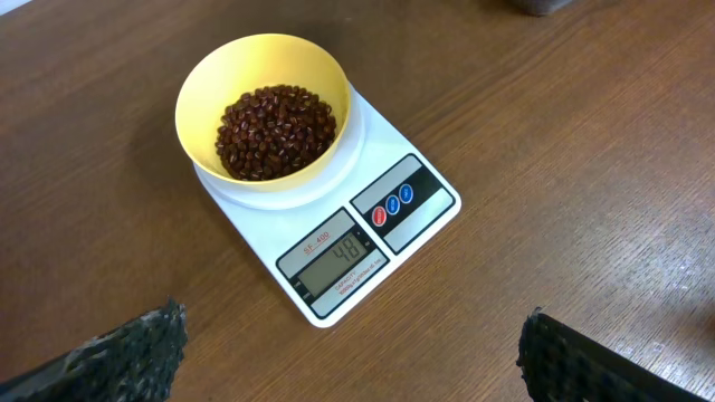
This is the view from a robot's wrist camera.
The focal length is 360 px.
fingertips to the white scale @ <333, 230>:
185 mm.
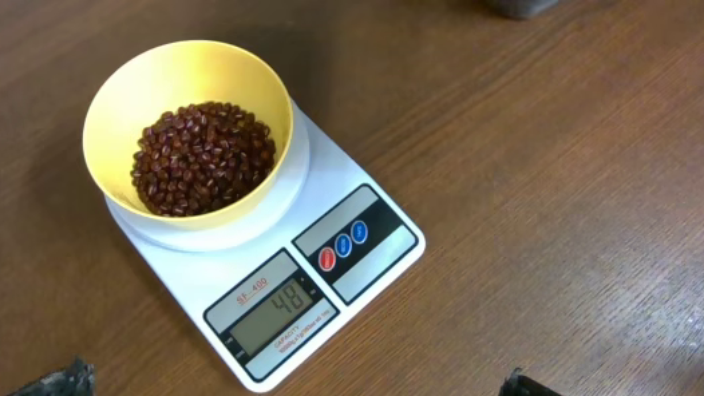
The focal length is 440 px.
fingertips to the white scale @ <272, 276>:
185 mm.
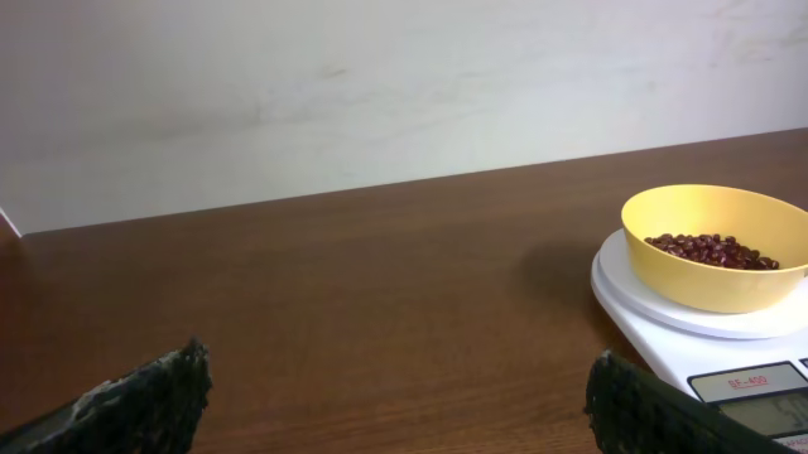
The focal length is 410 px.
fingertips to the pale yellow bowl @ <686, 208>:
346 mm.
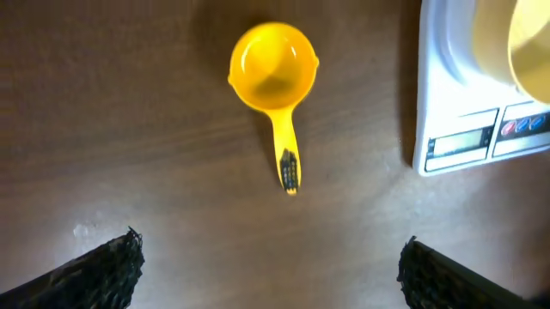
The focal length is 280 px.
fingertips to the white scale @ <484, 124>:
265 mm.
